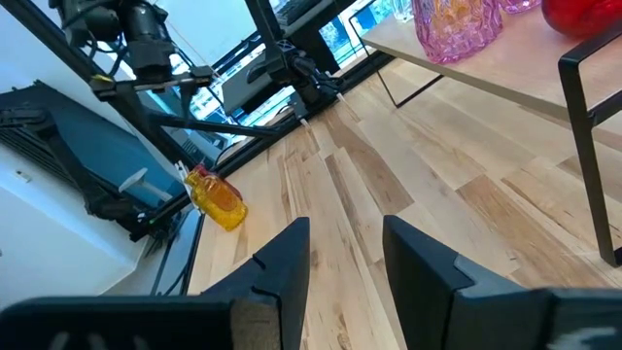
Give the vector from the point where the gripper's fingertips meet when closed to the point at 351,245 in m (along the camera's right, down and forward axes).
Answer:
(0.032, 0.071, 0.294)

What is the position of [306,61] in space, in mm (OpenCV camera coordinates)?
(-27, -270, 747)

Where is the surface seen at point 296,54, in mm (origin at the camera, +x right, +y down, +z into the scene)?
(-50, -281, 732)

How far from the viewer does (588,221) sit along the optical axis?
0.265 meters

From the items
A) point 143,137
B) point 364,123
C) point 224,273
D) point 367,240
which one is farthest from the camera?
point 143,137

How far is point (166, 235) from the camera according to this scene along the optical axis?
3205 millimetres

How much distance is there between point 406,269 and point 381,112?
0.554 metres

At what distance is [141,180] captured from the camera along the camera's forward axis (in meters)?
1.876

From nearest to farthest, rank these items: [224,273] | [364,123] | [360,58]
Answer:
[224,273]
[364,123]
[360,58]

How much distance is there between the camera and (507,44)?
25.2 centimetres

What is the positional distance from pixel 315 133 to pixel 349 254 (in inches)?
14.77

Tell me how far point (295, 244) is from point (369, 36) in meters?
0.472

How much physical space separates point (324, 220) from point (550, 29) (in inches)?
13.38

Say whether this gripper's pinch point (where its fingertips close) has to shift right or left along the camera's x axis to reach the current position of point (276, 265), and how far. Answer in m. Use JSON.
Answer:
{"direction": "left", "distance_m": 0.020}

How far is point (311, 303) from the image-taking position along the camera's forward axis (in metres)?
0.374

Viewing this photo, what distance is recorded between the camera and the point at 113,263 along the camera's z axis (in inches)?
115.58

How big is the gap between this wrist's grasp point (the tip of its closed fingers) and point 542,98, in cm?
16.1

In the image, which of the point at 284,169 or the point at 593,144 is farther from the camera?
the point at 284,169

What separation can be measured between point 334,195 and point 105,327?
0.468 metres

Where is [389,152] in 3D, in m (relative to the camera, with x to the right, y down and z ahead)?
(0.112, -0.037, 0.499)

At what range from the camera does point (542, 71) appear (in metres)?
0.205

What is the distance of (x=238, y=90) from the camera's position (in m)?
1.252

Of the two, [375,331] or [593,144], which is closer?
[593,144]

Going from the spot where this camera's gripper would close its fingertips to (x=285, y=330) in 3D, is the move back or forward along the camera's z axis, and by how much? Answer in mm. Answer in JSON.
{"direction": "back", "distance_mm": 45}

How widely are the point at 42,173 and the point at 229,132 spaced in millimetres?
3039

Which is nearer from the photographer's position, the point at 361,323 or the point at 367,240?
the point at 361,323

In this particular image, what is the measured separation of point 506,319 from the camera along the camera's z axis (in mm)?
46
